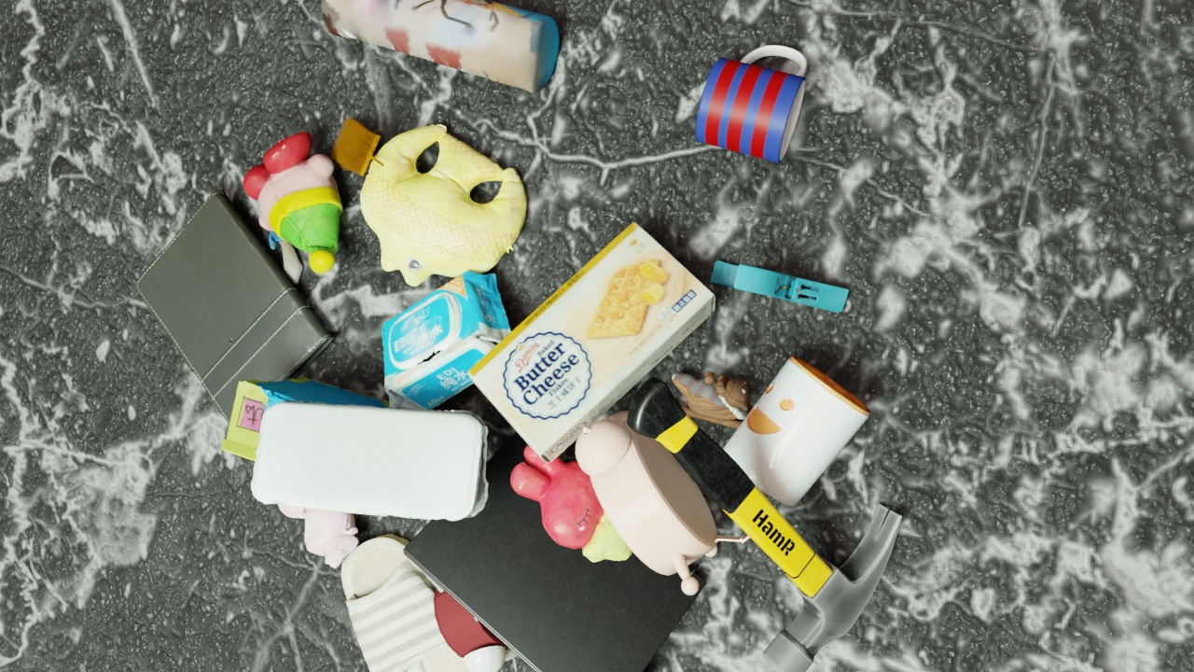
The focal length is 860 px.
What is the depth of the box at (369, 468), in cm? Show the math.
Opposite edges: (255, 453), (484, 468)
True size parallel to the image plane ≈ 20.0 cm
Size in pixels = √((484 − 255)² + (468 − 453)²) = 229 px
Depth = focal length × true size ÷ size in pixels = 860 × 20.0 ÷ 229 = 75.1 cm
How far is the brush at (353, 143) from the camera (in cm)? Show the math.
Opposite edges: (363, 124), (344, 169)
True size parallel to the image plane ≈ 4.8 cm
Size in pixels = √((363 − 344)² + (169 − 124)²) = 49 px
Depth = focal length × true size ÷ size in pixels = 860 × 4.8 ÷ 49 = 84.2 cm
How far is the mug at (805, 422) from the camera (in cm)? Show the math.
Opposite edges: (834, 382), (755, 485)
True size parallel to the image plane ≈ 11.3 cm
Size in pixels = √((834 − 755)² + (485 − 382)²) = 130 px
Depth = focal length × true size ÷ size in pixels = 860 × 11.3 ÷ 130 = 74.8 cm
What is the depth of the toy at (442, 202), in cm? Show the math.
Opposite edges: (359, 203), (526, 203)
True size parallel to the image plane ≈ 16.5 cm
Size in pixels = 526 − 359 = 167 px
Depth = focal length × true size ÷ size in pixels = 860 × 16.5 ÷ 167 = 85.0 cm
